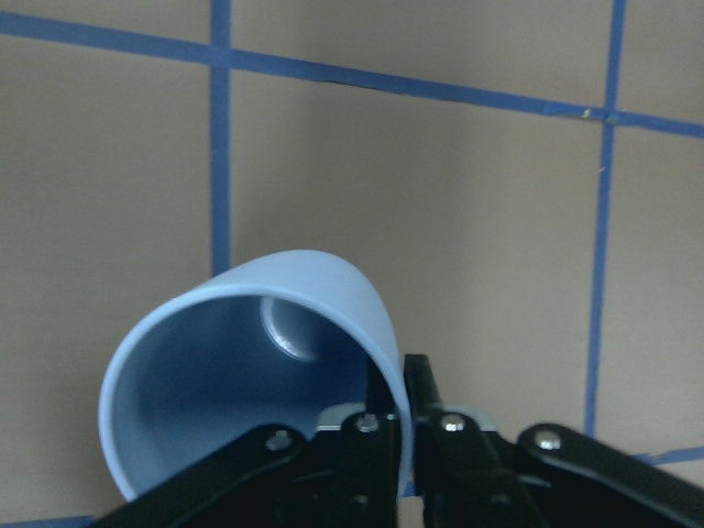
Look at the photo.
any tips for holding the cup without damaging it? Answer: grip the rim gently, don't squeeze hard
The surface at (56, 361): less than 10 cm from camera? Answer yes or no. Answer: no
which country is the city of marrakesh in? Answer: marrakesh is in morocco.
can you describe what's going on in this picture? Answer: a black gripper is holding a light blue cup by its rim, with the open end tilted towards the camera. below it is a plain beige-grey surface marked into a grid with strips of blue tape.
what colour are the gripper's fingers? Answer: black, with silver screws
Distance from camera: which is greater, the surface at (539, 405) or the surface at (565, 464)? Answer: the surface at (539, 405)
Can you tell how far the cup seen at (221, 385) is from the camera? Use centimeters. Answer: 18.9 cm
